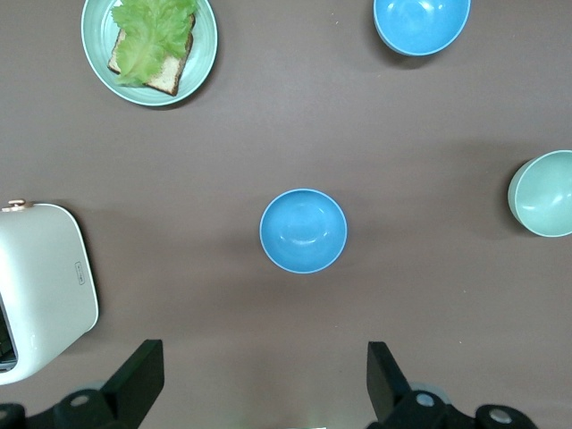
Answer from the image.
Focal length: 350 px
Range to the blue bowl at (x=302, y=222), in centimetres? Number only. 56.8
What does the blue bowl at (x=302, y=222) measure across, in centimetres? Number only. 13.7
